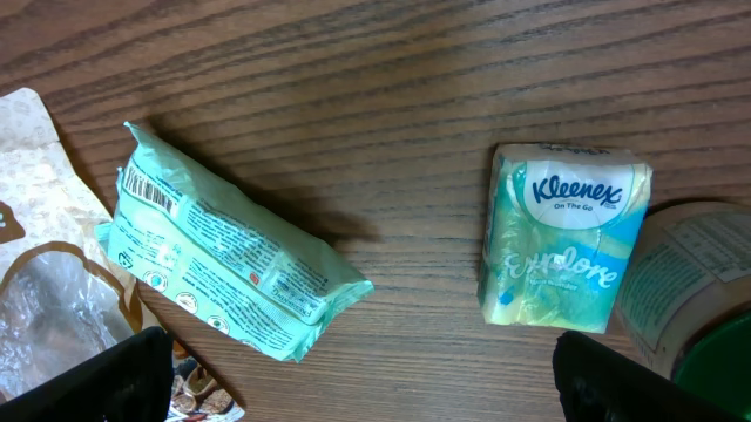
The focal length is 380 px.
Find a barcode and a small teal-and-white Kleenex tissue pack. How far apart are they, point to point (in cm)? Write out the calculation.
Barcode: pixel (139, 185), depth ~ 16.2 cm
Small teal-and-white Kleenex tissue pack: pixel (569, 191), depth ~ 13.4 cm
Difference in the image plane ~ 17.0 cm
Depth difference = 16.2 - 13.4 = 2.8 cm
Straight-line distance = sqrt(difference in the image plane**2 + depth difference**2) = sqrt(17.0**2 + 2.8**2) = 17.2 cm
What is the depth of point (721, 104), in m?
0.139
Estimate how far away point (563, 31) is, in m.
0.136
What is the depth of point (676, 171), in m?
0.152
